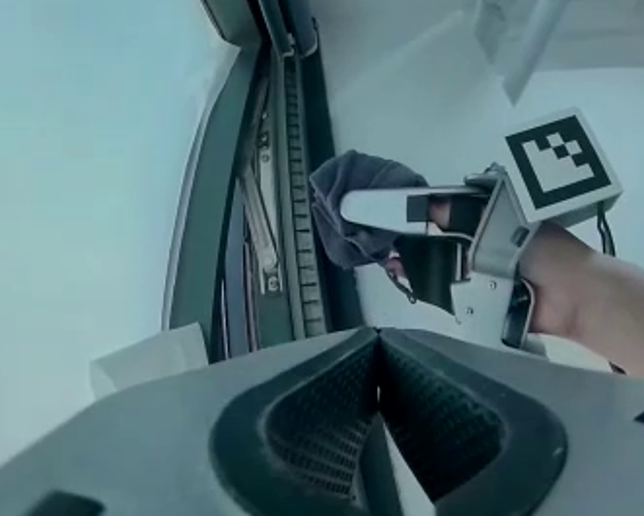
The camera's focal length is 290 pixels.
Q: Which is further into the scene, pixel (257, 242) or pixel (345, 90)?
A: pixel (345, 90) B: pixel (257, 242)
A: A
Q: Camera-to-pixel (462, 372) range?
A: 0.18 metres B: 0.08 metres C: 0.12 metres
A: B
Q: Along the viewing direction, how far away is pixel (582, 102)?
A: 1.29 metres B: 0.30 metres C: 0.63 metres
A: A
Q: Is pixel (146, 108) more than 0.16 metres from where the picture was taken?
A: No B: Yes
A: B
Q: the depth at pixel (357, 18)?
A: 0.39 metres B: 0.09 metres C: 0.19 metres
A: A
